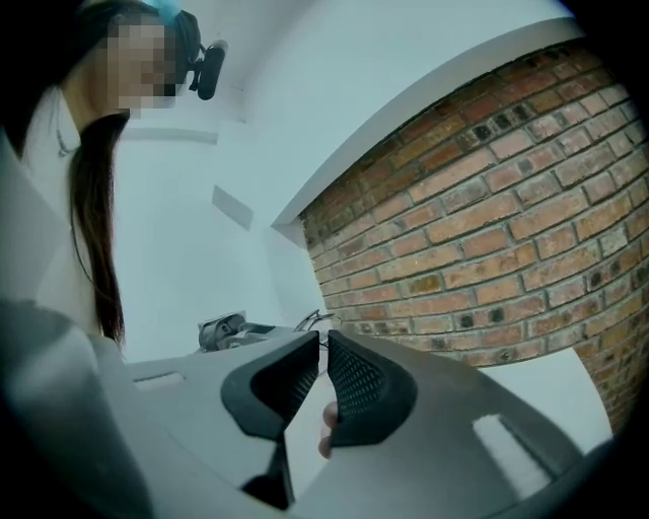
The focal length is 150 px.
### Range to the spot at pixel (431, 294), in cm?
35.0 cm.

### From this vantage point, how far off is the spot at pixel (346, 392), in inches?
2.9 in.

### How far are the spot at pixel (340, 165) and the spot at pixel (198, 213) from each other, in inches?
25.0 in.

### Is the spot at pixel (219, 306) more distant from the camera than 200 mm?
Yes.

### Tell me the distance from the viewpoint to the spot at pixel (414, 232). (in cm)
37.3 cm.

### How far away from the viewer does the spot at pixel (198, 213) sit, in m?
0.554 m.

